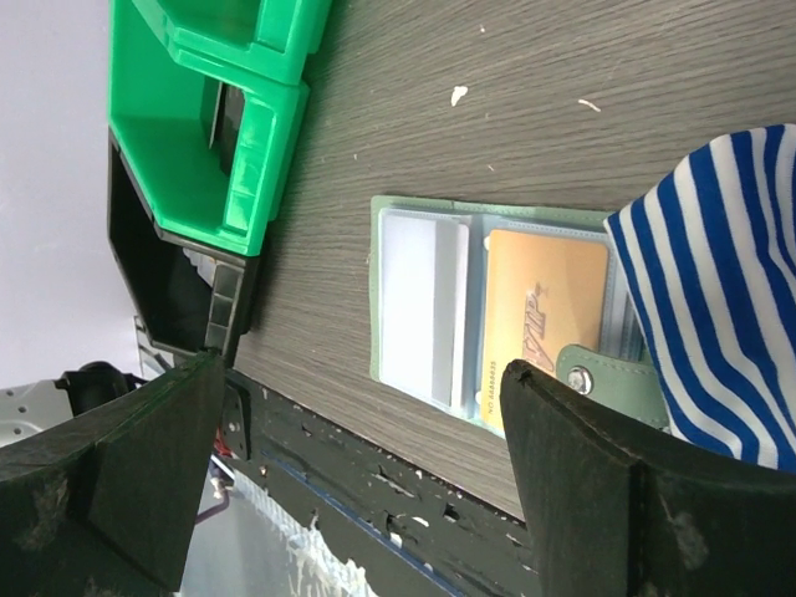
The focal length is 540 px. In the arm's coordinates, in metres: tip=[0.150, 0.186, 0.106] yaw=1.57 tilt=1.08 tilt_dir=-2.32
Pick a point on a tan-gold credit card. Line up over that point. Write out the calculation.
Tan-gold credit card: pixel (546, 270)
Where the gripper would land: (554, 321)
Gap right in the picture: about -0.005 m
Gap up in the picture: about 0.018 m
Picture right, in the arm's axes = (cos(yaw), sin(yaw)) = (cos(1.57), sin(1.57)) = (0.001, 1.000)
Picture up, in the arm's axes = (-sin(yaw), cos(yaw)) = (-1.000, 0.001)
Move = gap right * picture right + gap up * picture up = -0.005 * (0.001, 1.000) + 0.018 * (-1.000, 0.001) = (-0.018, -0.005) m
Goal = tip + move = (0.150, 0.186) + (-0.018, -0.005) = (0.132, 0.181) m
Length of the move = sqrt((-0.018)^2 + (-0.005)^2) = 0.019 m
Lined up already (within 0.02 m)? 0.019 < 0.02, so yes
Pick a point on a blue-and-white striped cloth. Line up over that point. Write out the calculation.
Blue-and-white striped cloth: pixel (759, 243)
Where the gripper would land: (554, 321)
Gap right in the picture: about 0.068 m
Gap up in the picture: about 0.037 m
Picture right, in the arm's axes = (cos(yaw), sin(yaw)) = (cos(1.57), sin(1.57)) = (0.001, 1.000)
Picture up, in the arm's axes = (-sin(yaw), cos(yaw)) = (-1.000, 0.001)
Move = gap right * picture right + gap up * picture up = 0.068 * (0.001, 1.000) + 0.037 * (-1.000, 0.001) = (-0.037, 0.068) m
Goal = tip + move = (0.150, 0.186) + (-0.037, 0.068) = (0.113, 0.254) m
Length of the move = sqrt((-0.037)^2 + 0.068^2) = 0.077 m
Lined up already (within 0.02 m)? 0.077 >= 0.02, so no
